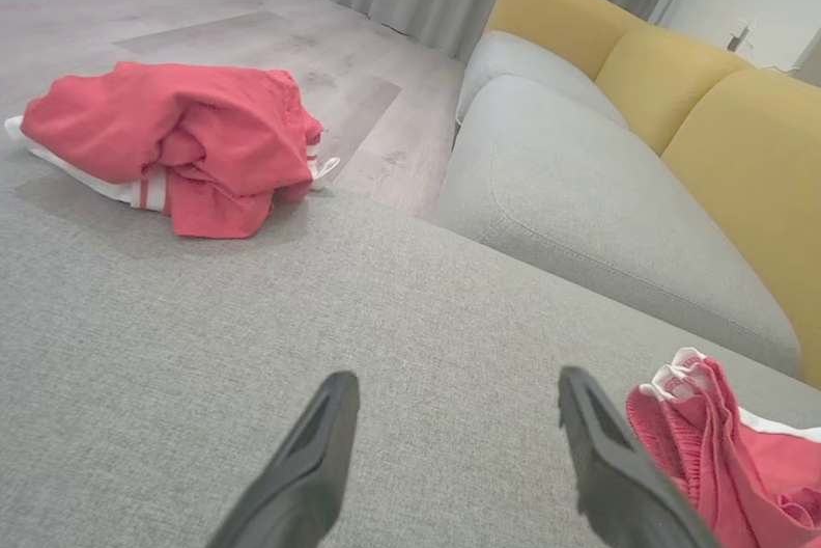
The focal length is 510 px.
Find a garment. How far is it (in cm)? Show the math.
Pixel: (187, 138)
Edge pixels: (160, 210), (167, 64)
Size in pixels = √((167 - 160)² + (210 - 64)²) = 146 px
Actual size ≈ 8.1 cm
Distance from the camera = focal length × actual size / size in pixels = 510 × 8.1 / 146 = 28.3 cm
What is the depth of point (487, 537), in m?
0.22
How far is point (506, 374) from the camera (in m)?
0.31
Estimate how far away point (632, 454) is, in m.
0.08
